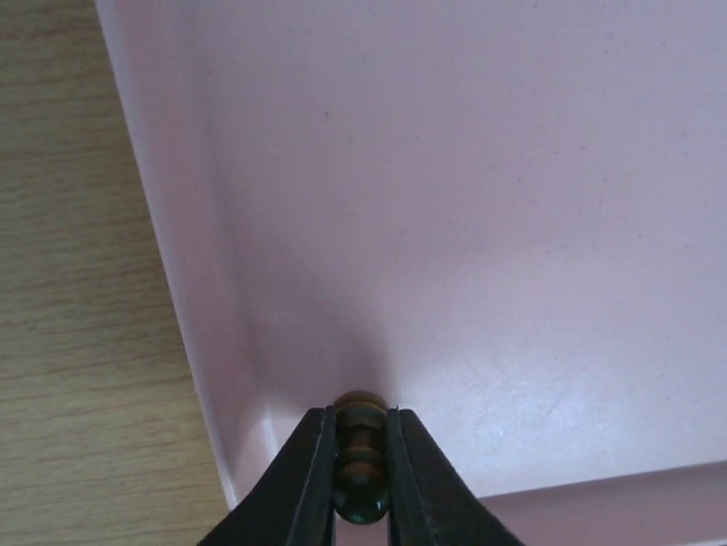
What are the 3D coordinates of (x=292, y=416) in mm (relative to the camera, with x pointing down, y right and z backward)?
(32, -15, -102)

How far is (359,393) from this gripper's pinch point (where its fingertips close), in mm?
10

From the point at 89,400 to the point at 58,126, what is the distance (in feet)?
0.194

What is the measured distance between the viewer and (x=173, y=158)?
81 mm

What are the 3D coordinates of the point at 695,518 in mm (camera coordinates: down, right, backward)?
(60, 83, -108)

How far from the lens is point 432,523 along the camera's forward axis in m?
0.052

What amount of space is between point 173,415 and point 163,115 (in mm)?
66

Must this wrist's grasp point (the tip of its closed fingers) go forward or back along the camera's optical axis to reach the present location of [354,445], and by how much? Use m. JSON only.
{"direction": "back", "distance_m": 0.019}

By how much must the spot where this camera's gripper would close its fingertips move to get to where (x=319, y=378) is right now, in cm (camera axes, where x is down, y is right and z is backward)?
(-1.1, -1.0, -0.5)

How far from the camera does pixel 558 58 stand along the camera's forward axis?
8.4cm

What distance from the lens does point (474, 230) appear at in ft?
0.304

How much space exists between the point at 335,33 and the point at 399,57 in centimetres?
1.2

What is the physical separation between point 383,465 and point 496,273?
49 millimetres

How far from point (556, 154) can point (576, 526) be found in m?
0.090

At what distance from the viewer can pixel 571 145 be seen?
8.9 cm

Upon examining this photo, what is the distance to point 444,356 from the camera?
10.0cm

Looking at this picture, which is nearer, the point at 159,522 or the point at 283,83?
the point at 283,83

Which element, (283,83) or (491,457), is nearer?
(283,83)

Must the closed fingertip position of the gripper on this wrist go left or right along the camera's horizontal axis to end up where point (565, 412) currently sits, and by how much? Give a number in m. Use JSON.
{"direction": "right", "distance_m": 0.049}

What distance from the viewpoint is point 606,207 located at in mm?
93

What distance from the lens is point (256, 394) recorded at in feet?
0.326

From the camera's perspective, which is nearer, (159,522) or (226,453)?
(226,453)

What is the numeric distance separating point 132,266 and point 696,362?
0.430 ft

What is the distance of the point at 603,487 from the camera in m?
0.113

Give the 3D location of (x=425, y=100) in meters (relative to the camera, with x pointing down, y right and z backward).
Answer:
(-0.033, 0.013, -0.085)
